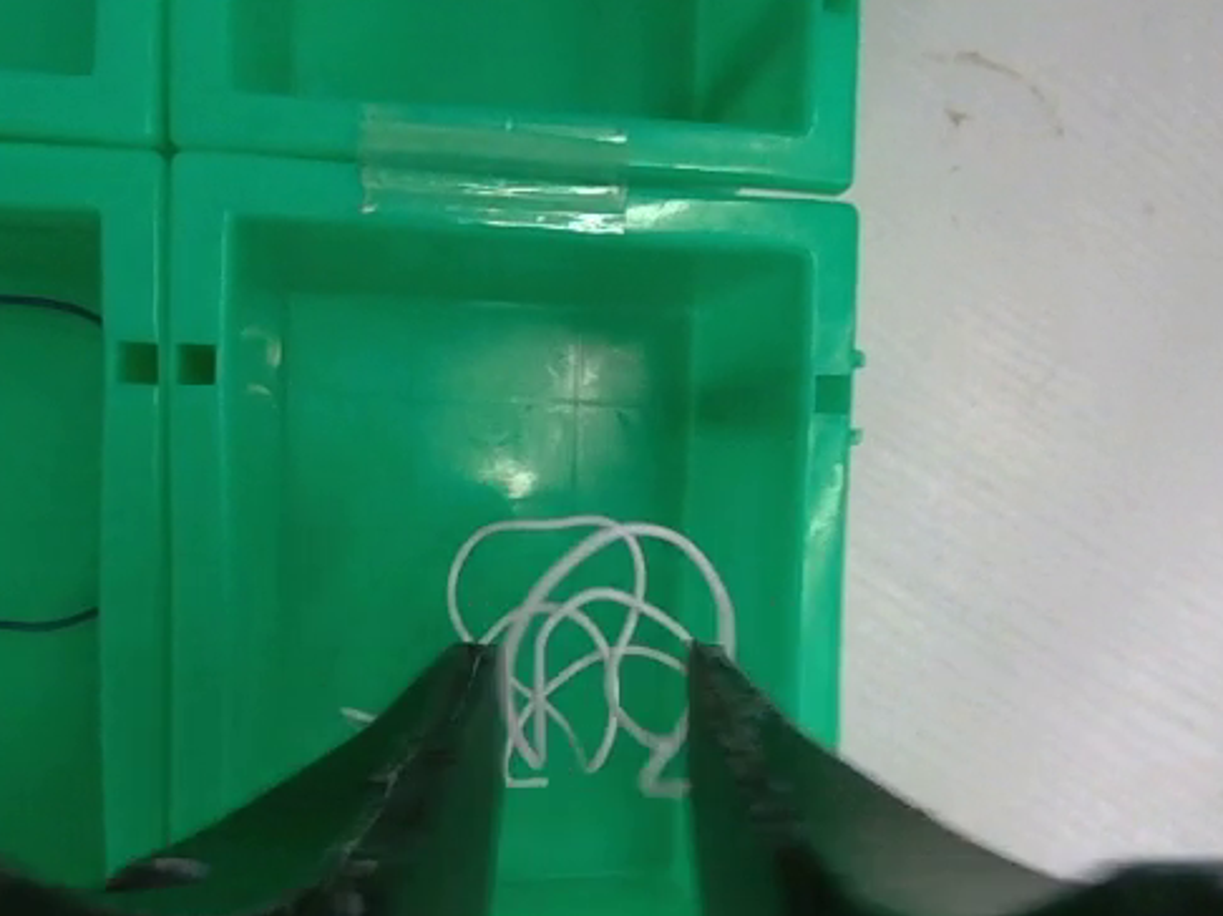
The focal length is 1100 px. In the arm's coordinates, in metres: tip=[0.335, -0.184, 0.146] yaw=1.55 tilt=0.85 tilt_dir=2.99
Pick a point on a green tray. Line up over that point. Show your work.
Green tray: pixel (459, 363)
Spot straight below the gripper: (526, 595)
Error right in the image ≈ -0.016 m
Error up in the image ≈ 0.057 m
Image right, in the arm's axes = (cos(yaw), sin(yaw)) = (cos(1.55), sin(1.55)) = (0.021, 1.000)
Image up, in the arm's axes = (-sin(yaw), cos(yaw)) = (-1.000, 0.021)
Move = error right · image right + error up · image up = -0.016 · (0.021, 1.000) + 0.057 · (-1.000, 0.021) = (-0.057, -0.015) m
Goal = tip + move = (0.335, -0.184) + (-0.057, -0.015) = (0.278, -0.199) m
Distance to move = √((-0.057)² + (-0.015)²) = 0.059 m
Lined up already (within 0.02 m)? 0.059 ≥ 0.02, so no
